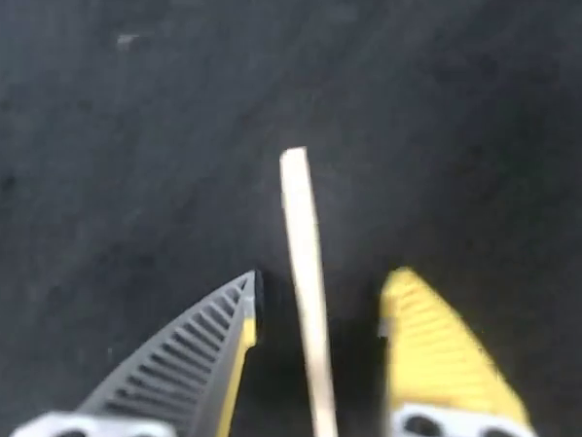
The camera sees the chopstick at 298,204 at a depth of 12.7 cm.
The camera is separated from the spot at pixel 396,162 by 12.6 cm.
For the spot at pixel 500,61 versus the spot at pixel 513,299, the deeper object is the spot at pixel 513,299.
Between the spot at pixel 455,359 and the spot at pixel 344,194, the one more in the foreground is the spot at pixel 455,359.
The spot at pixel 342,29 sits 11.5 cm from the camera.
